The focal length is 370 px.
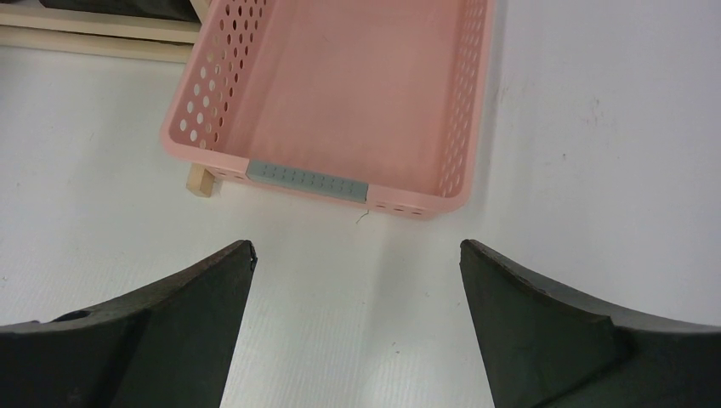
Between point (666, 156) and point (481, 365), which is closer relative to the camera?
point (481, 365)

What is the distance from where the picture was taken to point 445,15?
37.5 centimetres

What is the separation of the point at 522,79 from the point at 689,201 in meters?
0.184

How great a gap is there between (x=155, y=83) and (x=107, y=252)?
162 millimetres

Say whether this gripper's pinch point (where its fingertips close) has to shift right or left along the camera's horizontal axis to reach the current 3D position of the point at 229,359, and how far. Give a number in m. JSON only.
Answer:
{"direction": "left", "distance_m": 0.042}

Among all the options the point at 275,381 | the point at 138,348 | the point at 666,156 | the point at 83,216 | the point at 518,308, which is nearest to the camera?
the point at 138,348

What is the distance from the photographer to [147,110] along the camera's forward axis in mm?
340

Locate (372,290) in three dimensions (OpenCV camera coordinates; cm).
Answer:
(1.1, 6.9, 29.9)

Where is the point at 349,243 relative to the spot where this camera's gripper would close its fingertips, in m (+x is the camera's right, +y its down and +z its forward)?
(-0.006, 0.015, 0.160)

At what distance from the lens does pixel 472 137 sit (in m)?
0.248

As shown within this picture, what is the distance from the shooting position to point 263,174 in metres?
0.236

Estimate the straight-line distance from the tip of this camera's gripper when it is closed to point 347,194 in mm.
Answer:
90

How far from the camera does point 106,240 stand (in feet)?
1.003

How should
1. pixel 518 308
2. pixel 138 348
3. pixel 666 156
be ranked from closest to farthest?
pixel 138 348, pixel 518 308, pixel 666 156

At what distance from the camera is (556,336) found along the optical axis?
77 millimetres

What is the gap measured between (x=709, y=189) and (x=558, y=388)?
0.376 metres

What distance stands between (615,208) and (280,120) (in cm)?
31.1

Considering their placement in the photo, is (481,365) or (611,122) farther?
(611,122)

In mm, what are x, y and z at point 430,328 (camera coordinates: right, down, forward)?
(57, 98, 291)

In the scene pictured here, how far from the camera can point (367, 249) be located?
12.13 inches

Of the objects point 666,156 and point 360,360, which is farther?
point 666,156

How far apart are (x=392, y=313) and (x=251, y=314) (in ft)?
0.369

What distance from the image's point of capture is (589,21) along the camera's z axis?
380 mm

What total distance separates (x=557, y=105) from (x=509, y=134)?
2.33 inches

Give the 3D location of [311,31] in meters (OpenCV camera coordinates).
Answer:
(-0.047, -0.174, 0.366)

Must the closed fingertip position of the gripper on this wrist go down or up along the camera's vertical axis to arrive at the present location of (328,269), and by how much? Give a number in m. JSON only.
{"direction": "down", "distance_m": 0.036}

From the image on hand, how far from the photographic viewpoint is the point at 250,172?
0.237m
